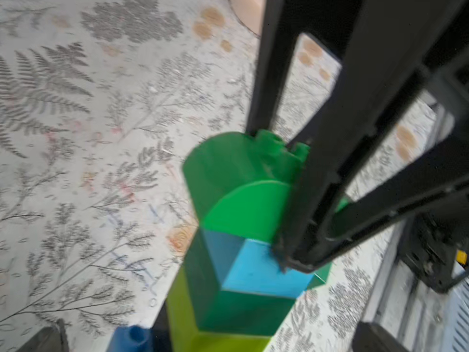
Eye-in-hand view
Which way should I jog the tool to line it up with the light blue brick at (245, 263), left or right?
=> To bring the tool in line with the light blue brick at (245, 263), nudge it right.
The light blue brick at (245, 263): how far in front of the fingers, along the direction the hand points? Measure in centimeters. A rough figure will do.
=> The along-axis distance from the fingertips to the light blue brick at (245, 263) works out to 1 cm.
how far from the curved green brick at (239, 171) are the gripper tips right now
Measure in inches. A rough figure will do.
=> The curved green brick at (239, 171) sits 2 in from the gripper's fingertips.
